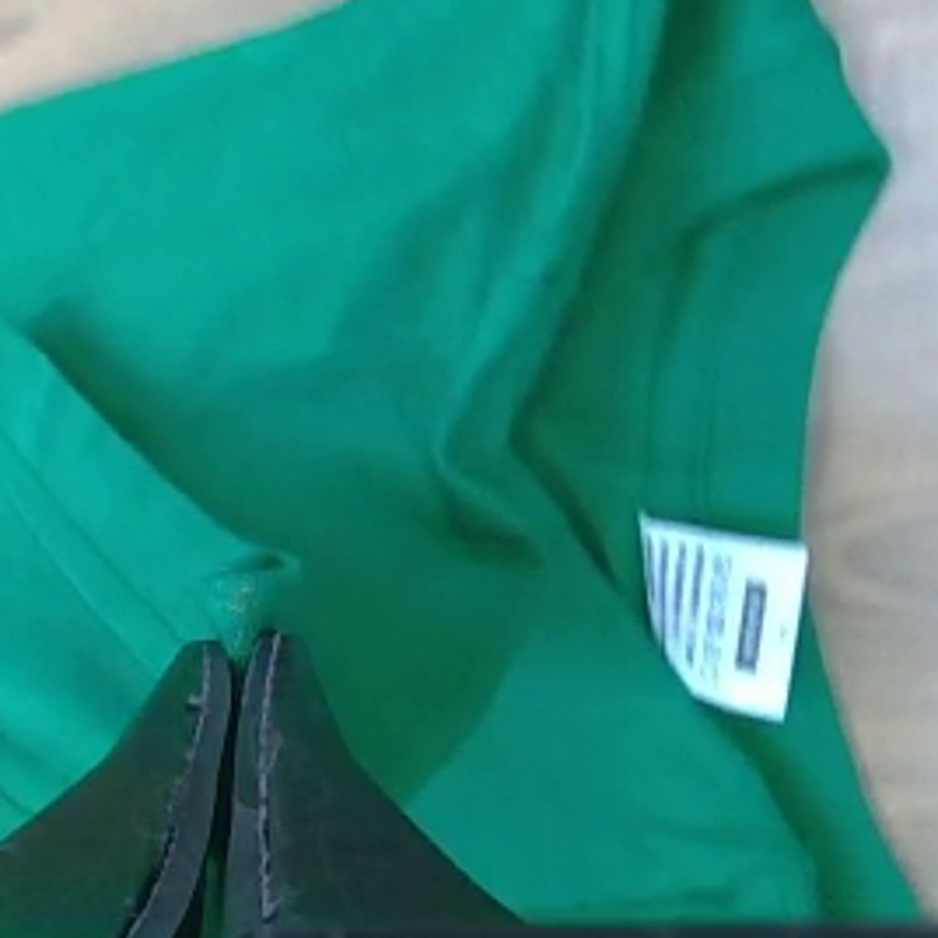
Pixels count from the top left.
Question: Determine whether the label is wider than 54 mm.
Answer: No

